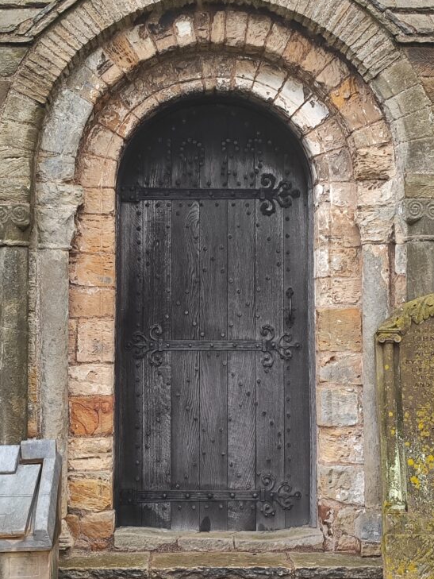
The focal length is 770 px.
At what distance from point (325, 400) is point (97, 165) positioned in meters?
2.09

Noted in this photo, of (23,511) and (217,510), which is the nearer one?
(23,511)

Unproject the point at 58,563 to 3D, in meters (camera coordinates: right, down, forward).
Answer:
(-0.93, 1.60, 4.47)

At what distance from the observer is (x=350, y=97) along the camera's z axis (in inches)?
194

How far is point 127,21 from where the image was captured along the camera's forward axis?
4788 millimetres

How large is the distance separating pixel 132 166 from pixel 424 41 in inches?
79.5

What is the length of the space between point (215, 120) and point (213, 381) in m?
1.77

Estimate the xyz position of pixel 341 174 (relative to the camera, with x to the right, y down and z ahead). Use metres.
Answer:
(0.81, -0.74, 5.02)

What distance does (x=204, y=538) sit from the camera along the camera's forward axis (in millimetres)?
4813

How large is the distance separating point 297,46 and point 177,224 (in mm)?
1381

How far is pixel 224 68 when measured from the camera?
5043 millimetres

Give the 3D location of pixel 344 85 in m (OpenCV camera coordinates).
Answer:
(0.81, -1.30, 4.94)

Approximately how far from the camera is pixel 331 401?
4.90 m

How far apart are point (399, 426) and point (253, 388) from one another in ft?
4.47

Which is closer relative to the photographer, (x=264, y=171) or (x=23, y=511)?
(x=23, y=511)

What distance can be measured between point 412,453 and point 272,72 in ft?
8.51

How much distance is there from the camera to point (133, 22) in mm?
4844

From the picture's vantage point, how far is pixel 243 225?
5220 mm

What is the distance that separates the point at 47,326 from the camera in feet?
15.4

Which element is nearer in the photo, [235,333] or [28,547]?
[28,547]

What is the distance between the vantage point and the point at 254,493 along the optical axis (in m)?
5.12
